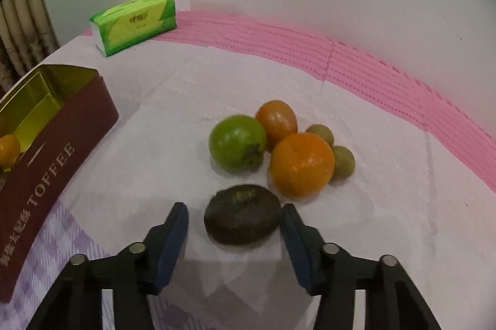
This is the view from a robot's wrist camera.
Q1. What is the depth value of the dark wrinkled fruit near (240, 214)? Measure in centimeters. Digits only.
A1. 9.8

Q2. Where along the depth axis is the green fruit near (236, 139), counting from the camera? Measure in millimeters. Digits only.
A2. 121

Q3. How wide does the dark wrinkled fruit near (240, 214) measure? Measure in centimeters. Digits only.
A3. 3.8

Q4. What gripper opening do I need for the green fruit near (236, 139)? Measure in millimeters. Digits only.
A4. 35

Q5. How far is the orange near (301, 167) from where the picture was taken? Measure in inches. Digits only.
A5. 4.4

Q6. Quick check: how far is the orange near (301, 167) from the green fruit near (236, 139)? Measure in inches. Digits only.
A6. 1.6

